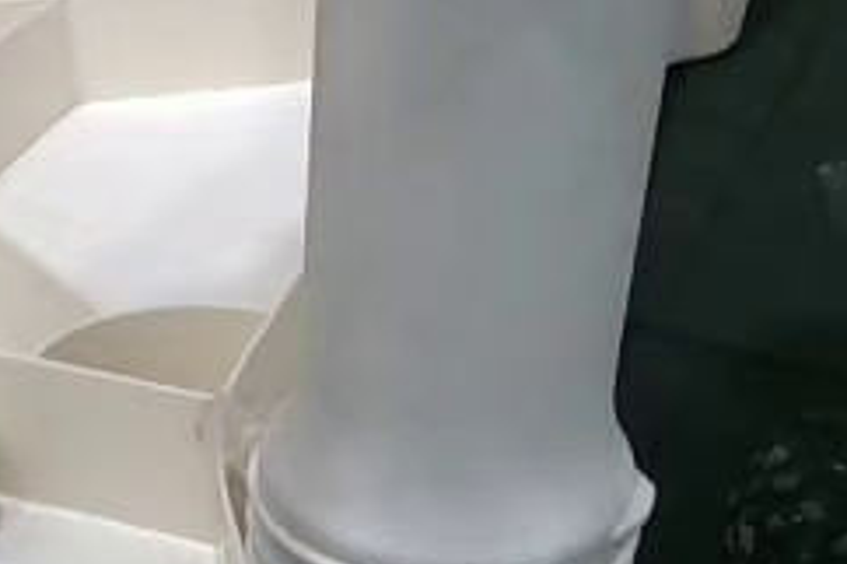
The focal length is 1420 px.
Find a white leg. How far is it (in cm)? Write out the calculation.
Pixel: (449, 502)
Opposite edges: (314, 180), (637, 212)
Apparent size = √((637 - 314)² + (212 - 180)²) = 325 px
Actual size ≈ 3.5 cm
Depth = focal length × actual size / apparent size = 1420 × 3.5 / 325 = 15.3 cm
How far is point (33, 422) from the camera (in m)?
0.251
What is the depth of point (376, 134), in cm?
14.4
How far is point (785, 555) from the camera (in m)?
0.094
